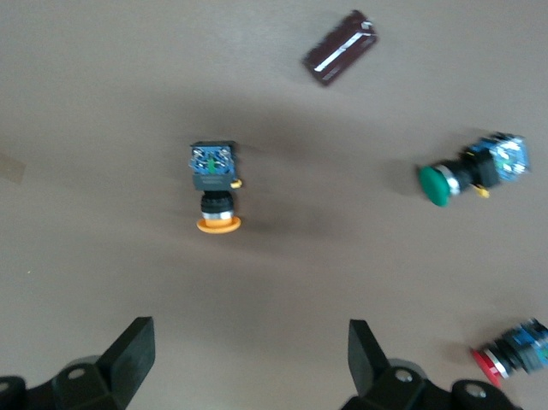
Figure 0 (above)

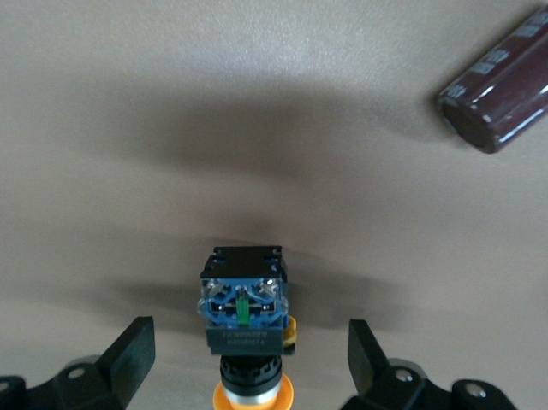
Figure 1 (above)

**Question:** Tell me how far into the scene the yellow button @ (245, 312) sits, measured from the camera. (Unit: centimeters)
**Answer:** Close to 13.5 cm.

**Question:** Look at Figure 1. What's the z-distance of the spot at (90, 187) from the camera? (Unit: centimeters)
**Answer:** 14.5 cm, roughly.

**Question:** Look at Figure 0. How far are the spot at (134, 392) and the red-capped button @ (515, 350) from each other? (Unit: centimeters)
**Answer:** They're about 38.5 cm apart.

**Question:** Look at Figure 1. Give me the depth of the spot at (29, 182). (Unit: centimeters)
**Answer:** It's about 14.5 cm away.

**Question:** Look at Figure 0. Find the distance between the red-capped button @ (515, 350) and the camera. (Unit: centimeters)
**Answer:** About 34.7 cm.

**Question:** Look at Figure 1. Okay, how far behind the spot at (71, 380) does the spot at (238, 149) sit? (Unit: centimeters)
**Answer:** The spot at (238, 149) is 3.7 cm farther back.

